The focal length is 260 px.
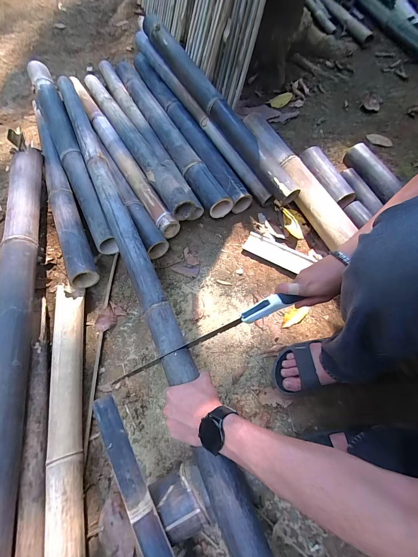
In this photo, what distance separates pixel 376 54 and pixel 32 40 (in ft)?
5.774

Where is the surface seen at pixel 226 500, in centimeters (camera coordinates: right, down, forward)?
(2.6, 32.8, 37.7)

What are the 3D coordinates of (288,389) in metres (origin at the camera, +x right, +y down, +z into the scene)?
(0.176, 0.247, 0.566)

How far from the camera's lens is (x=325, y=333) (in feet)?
2.123

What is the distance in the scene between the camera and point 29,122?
3.383 feet

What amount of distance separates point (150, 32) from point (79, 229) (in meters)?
0.797

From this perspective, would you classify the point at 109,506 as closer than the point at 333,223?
Yes

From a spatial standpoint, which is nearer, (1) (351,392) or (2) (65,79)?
(1) (351,392)

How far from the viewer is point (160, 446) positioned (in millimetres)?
533

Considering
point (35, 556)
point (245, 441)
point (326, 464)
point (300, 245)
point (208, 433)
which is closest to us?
point (326, 464)

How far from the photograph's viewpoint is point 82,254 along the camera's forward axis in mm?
641

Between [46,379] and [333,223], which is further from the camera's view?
[333,223]

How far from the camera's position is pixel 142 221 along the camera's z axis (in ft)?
2.242

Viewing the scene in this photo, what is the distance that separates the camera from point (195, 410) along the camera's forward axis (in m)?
0.395

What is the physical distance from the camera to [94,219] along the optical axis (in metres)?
0.689

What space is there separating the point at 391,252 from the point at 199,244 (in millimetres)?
575

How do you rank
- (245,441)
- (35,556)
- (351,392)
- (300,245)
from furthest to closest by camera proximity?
(300,245)
(351,392)
(35,556)
(245,441)

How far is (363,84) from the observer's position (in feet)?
3.495

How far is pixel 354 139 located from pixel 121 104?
87.0 centimetres

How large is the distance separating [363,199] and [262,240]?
0.328m

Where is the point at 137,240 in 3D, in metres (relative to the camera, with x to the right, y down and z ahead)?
(-0.167, -0.089, 0.600)

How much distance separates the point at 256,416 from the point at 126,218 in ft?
1.813

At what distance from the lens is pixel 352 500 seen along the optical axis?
9.56 inches
